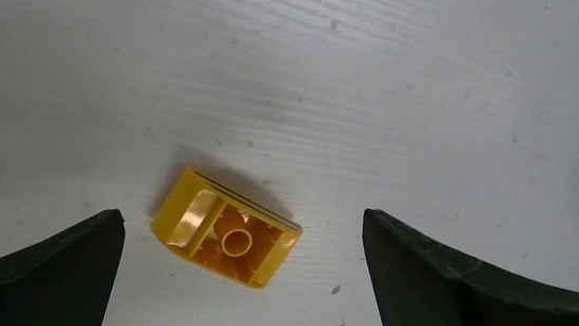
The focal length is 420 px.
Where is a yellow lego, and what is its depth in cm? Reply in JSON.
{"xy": [209, 225], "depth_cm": 16.7}
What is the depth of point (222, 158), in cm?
18.4
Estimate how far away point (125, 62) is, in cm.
16.0
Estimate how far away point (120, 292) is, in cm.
19.3
